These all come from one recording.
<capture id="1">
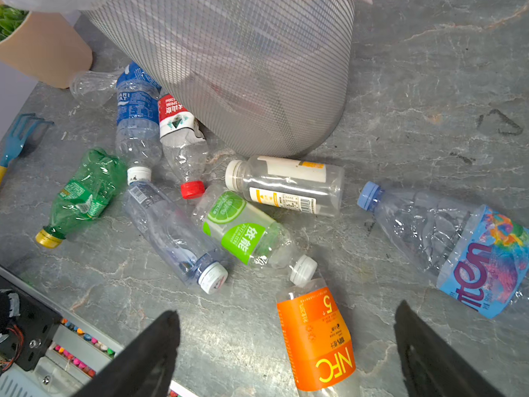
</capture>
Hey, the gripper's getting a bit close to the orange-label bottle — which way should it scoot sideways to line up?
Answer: Right.
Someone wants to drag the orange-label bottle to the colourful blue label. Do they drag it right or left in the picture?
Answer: Right.
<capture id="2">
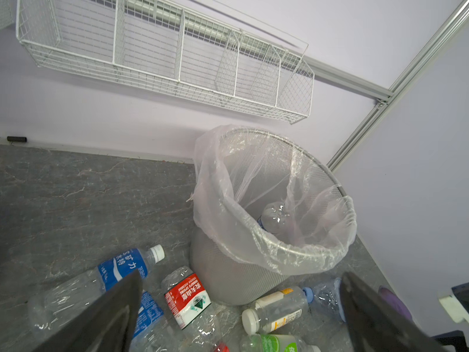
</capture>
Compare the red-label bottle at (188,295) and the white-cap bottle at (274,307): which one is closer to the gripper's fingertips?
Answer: The red-label bottle.
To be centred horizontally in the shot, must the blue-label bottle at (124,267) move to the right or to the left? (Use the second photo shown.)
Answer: Right.
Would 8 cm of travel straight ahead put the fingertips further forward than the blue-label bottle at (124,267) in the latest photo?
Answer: No.
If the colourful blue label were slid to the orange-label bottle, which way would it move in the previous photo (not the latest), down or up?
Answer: Down.
